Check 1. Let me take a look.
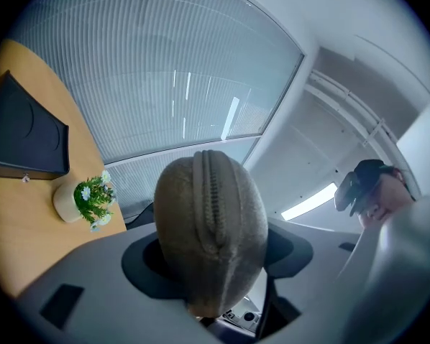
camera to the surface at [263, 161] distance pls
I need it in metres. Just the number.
2.27
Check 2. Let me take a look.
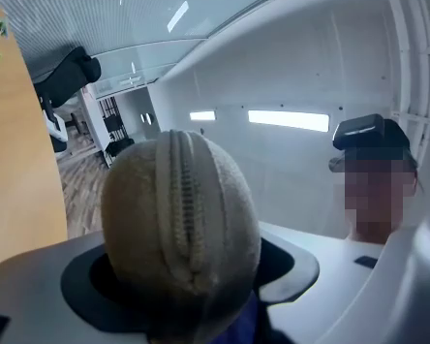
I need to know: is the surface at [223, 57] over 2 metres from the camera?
Yep
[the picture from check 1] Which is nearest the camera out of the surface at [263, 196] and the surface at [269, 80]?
surface at [269, 80]
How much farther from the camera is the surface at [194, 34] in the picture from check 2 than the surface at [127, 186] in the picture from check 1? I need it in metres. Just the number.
0.37
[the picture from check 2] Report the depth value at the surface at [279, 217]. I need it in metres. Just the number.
3.99
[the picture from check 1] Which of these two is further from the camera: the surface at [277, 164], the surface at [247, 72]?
surface at [277, 164]
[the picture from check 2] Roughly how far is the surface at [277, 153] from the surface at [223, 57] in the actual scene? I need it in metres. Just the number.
2.40
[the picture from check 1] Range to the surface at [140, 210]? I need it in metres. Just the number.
1.32
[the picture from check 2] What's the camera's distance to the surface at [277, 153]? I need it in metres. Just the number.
3.06
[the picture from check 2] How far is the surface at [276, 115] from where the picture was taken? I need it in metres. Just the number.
1.81
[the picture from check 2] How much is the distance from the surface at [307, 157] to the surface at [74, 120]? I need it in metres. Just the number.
3.48
